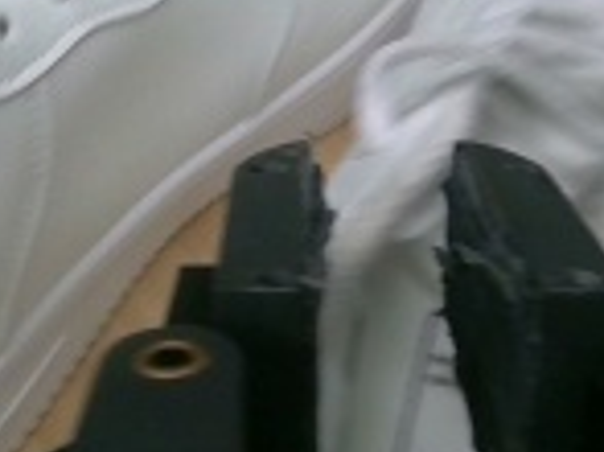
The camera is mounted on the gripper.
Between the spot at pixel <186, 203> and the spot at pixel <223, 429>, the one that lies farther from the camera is the spot at pixel <186, 203>.
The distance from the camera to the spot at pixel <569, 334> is 7.7 cm.
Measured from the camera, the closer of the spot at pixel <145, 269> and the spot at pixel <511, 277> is the spot at pixel <511, 277>.
